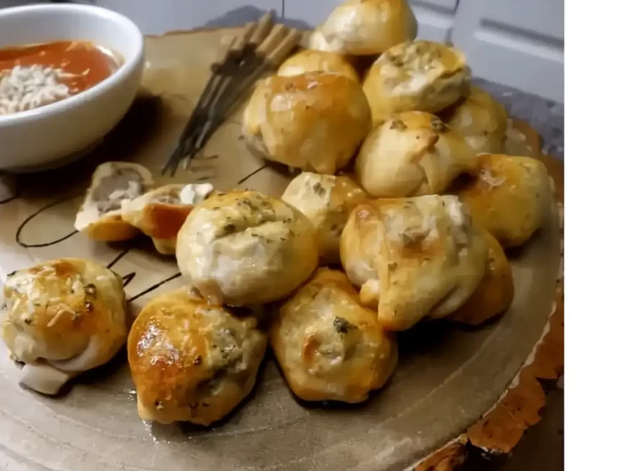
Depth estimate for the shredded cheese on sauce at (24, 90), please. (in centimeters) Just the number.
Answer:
50.2
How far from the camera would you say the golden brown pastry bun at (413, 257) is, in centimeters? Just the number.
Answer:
38.9
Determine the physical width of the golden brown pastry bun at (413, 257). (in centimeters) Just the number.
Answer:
5.9
